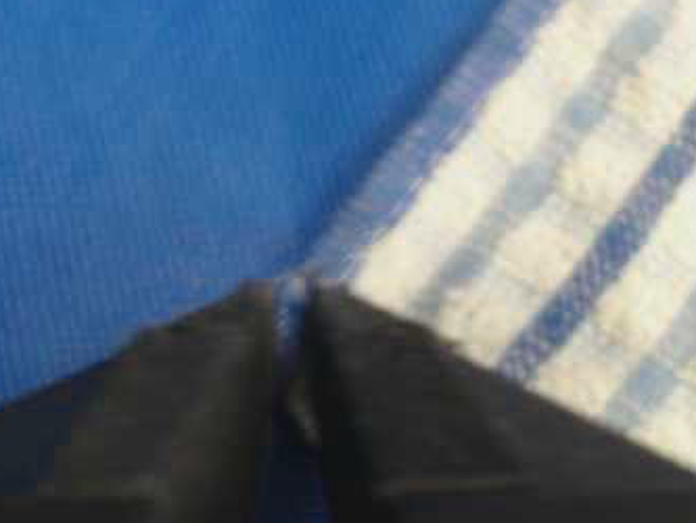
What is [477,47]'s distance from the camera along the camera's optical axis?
17.1 cm

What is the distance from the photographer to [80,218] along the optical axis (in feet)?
0.488

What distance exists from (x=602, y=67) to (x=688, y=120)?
0.013m

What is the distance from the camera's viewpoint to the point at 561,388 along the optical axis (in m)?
0.164

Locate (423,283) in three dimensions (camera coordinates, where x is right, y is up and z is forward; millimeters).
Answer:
(9, -3, 165)

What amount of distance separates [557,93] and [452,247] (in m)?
0.024

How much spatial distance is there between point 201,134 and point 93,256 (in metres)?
0.019

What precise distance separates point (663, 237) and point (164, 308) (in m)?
0.063

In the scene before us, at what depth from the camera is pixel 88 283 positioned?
14.7 cm

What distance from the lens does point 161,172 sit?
5.92 inches

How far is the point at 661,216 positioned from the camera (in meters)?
0.169

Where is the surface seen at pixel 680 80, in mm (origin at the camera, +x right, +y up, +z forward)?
(43, 23, 173)

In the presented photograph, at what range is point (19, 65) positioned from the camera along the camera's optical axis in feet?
0.505

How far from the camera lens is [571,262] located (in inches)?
6.60

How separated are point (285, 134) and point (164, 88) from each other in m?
0.015

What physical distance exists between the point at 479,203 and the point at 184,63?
0.041 meters

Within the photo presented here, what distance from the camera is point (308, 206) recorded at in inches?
6.56

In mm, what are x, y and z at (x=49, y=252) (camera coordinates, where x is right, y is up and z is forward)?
(-33, 1, 147)
